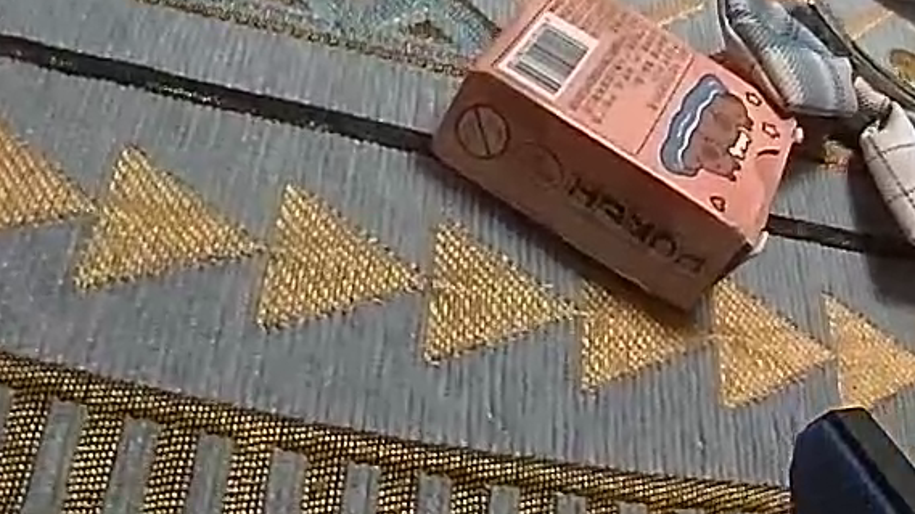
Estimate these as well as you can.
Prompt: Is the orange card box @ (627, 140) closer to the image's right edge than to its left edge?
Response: Yes.

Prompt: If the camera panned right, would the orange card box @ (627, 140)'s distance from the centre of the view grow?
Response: No.

